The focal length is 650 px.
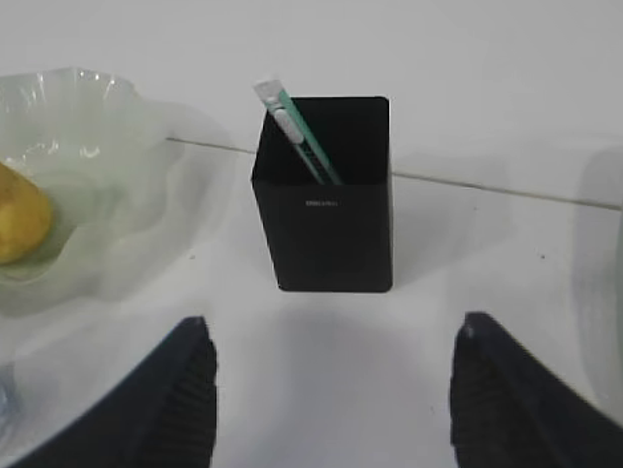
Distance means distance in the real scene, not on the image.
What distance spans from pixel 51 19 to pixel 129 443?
713 millimetres

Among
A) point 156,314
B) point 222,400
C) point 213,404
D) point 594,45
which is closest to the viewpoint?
point 213,404

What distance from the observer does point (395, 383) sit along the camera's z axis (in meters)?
0.379

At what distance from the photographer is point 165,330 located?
0.425 m

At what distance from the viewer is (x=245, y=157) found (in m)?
0.518

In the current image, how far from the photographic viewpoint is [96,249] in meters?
0.465

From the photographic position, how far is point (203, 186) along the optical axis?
50.4 cm

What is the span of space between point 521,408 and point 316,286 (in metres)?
0.337

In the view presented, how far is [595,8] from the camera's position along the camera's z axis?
0.579 metres

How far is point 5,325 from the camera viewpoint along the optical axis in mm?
445

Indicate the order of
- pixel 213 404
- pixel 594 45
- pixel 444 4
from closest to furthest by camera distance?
1. pixel 213 404
2. pixel 594 45
3. pixel 444 4

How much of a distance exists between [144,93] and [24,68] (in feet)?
0.464

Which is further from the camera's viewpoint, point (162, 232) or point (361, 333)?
point (162, 232)

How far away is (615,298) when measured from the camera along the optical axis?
364 millimetres

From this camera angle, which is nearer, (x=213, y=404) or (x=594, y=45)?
(x=213, y=404)

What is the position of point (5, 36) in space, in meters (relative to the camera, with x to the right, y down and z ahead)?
(-0.318, -0.206, 0.684)

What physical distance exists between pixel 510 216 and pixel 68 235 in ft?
1.041

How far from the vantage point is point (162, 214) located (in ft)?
1.609

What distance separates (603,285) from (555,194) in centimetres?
7.8

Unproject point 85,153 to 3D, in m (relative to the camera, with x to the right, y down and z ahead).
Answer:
(-0.184, -0.066, 0.536)

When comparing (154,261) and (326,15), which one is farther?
(326,15)

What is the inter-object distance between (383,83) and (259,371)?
282 millimetres

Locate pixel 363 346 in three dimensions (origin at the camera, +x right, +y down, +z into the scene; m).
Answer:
(0.031, 0.068, 0.398)
